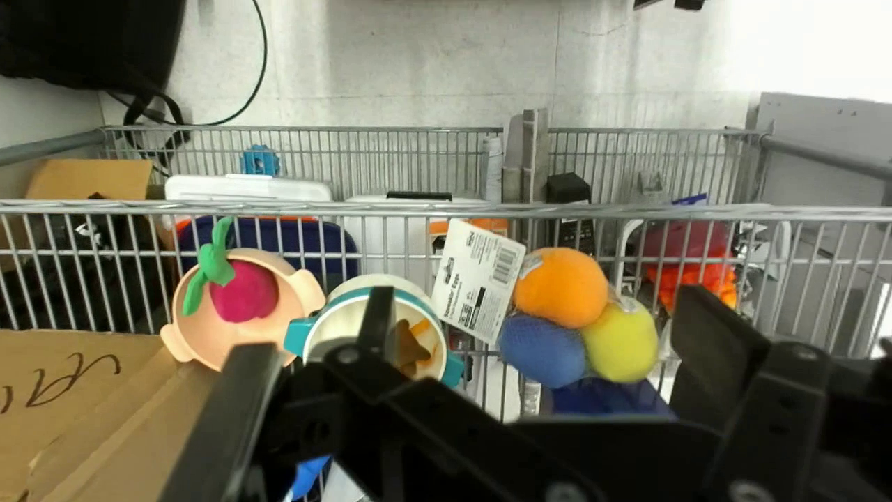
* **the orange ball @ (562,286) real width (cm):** 8
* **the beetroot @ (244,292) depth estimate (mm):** 435
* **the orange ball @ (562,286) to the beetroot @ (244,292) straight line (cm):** 27
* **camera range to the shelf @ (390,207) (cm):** 49
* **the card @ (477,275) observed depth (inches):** 18
